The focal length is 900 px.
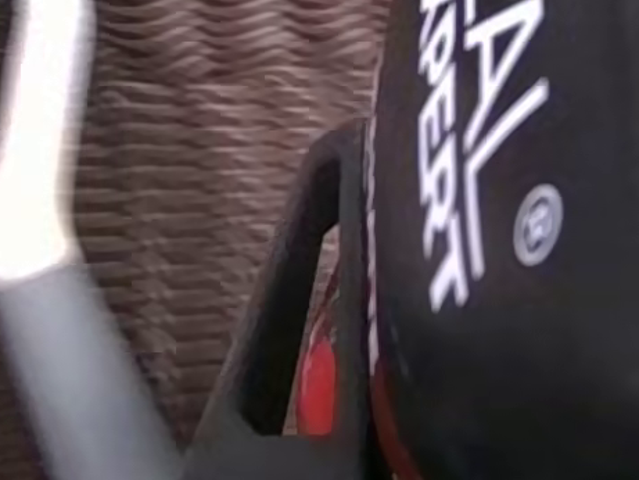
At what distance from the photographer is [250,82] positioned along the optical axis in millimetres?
226

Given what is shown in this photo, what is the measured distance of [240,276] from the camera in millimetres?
216

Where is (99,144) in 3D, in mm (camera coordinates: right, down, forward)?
(-52, -23, 218)

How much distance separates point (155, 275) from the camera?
21.3cm

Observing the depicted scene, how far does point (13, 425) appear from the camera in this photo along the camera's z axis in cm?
20.2

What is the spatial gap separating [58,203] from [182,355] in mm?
53

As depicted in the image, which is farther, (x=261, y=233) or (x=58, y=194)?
(x=261, y=233)

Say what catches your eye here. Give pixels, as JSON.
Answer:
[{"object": "black squeeze tube", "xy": [550, 172]}]

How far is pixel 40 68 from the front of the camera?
0.161 m

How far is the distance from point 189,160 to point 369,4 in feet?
0.188

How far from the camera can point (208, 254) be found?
21.6cm

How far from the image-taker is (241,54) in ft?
0.720

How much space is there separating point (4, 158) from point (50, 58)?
21mm

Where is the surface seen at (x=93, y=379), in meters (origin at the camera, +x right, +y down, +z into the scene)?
(-0.041, 0.025, 0.169)

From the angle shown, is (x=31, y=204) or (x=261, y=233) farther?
(x=261, y=233)

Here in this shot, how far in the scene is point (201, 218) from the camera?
21.7 cm

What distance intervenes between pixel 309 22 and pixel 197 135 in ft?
0.128
